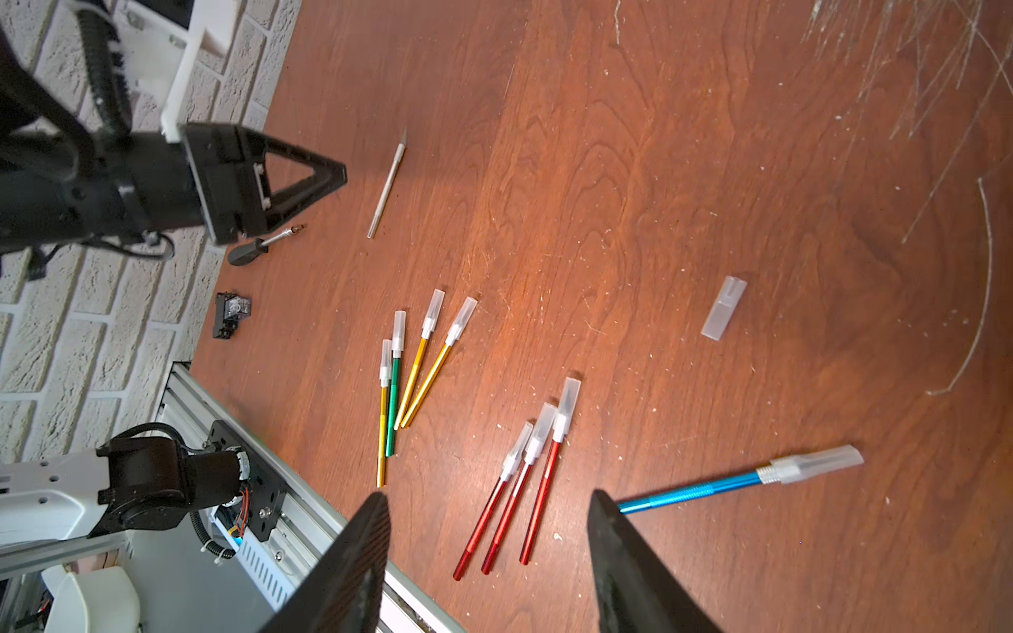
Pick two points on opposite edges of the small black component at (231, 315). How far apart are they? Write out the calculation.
Real size: about 6.7 cm
Edges: (230, 337), (234, 293)
Size in pixels = sqrt((234 - 230)^2 + (337 - 293)^2) = 44 px
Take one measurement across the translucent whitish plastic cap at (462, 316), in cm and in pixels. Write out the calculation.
Real size: about 4.8 cm
Edges: (448, 345), (472, 298)
Size in pixels = sqrt((472 - 448)^2 + (345 - 298)^2) = 53 px
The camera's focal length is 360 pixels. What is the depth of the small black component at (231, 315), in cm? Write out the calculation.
Distance = focal length * real size / size in pixels = 360 * 6.7 / 44 = 54.8 cm
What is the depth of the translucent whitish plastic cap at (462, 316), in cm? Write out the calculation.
Distance = focal length * real size / size in pixels = 360 * 4.8 / 53 = 32.6 cm
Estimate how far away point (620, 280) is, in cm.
28.2
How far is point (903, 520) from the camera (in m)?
0.19
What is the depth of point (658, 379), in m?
0.26
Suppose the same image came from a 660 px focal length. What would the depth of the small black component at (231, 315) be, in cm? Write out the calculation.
Distance = focal length * real size / size in pixels = 660 * 6.7 / 44 = 100.5 cm
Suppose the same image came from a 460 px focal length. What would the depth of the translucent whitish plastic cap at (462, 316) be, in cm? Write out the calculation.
Distance = focal length * real size / size in pixels = 460 * 4.8 / 53 = 41.7 cm
